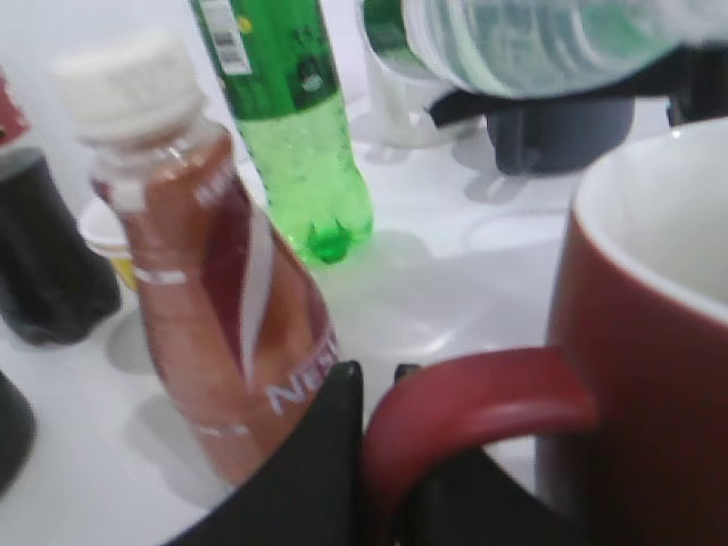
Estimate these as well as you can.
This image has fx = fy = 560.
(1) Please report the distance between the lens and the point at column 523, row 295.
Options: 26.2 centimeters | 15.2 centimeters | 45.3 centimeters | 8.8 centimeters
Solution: 26.2 centimeters
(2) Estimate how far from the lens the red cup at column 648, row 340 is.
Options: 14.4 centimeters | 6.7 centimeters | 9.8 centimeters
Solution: 6.7 centimeters
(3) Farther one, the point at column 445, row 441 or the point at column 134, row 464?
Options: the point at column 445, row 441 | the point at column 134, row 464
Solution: the point at column 134, row 464
